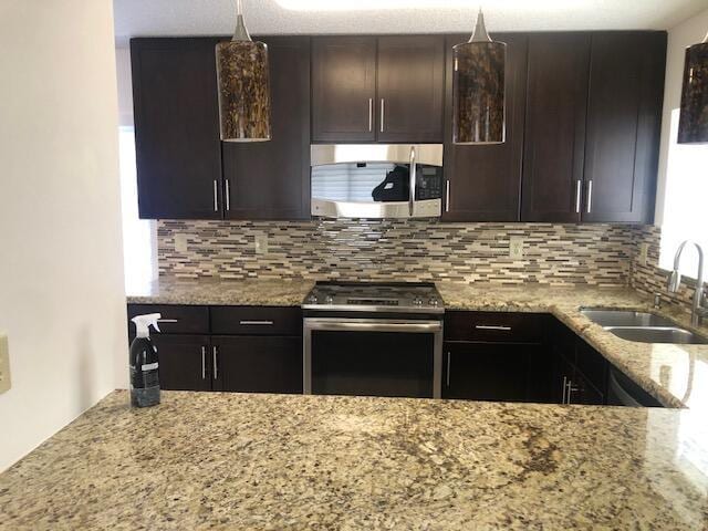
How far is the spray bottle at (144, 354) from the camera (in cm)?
130.8
